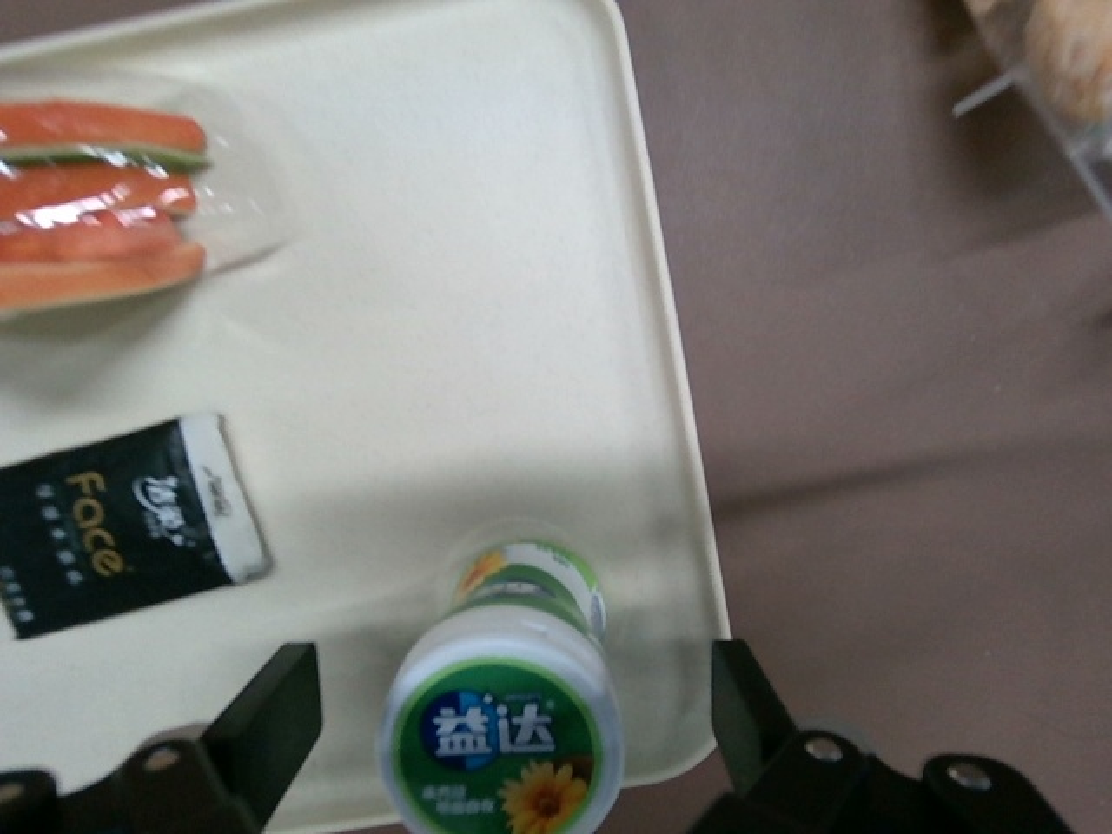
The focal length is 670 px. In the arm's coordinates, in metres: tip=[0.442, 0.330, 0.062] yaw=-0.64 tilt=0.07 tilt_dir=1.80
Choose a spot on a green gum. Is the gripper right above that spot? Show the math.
Green gum: at (504, 711)
Spot straight below the gripper: (521, 647)
Error right in the picture ≈ -0.002 m
Error up in the picture ≈ -0.007 m
Picture right, in the arm's axes = (cos(yaw), sin(yaw)) = (cos(-0.64), sin(-0.64)) = (0.802, -0.597)
Picture up, in the arm's axes = (-sin(yaw), cos(yaw)) = (0.597, 0.802)
Move = error right × picture right + error up × picture up = -0.002 × (0.802, -0.597) + (-0.007) × (0.597, 0.802) = (-0.006, -0.004) m
Goal = tip + move = (0.442, 0.330) + (-0.006, -0.004) = (0.436, 0.326) m
Distance to move = √((-0.006)² + (-0.004)²) = 0.007 m
Lined up (within 0.02 m)? 0.007 < 0.02, so yes
